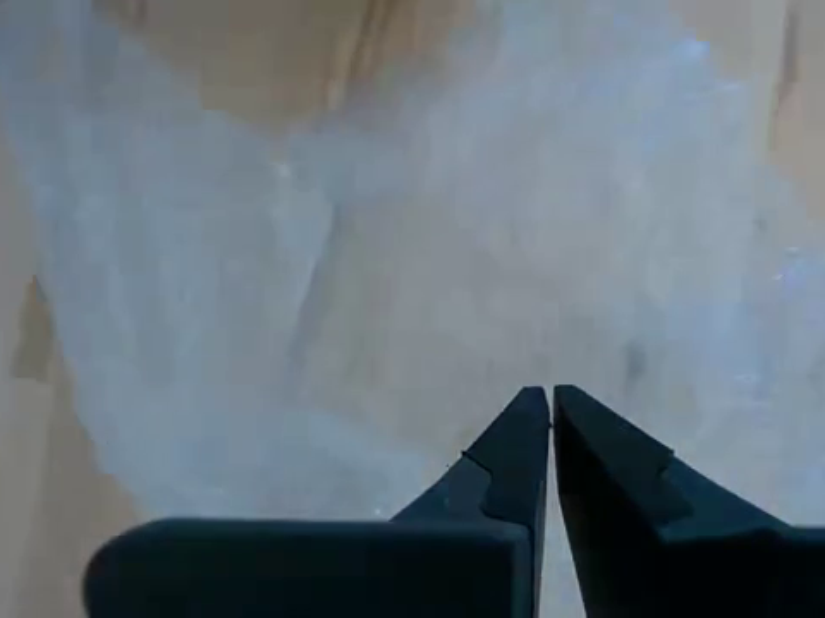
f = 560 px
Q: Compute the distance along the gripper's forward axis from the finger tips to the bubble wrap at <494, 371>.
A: 87 mm ahead.
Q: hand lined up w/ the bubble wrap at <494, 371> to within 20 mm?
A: Nope
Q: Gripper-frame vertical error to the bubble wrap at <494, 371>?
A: The gripper should go 32 mm down.
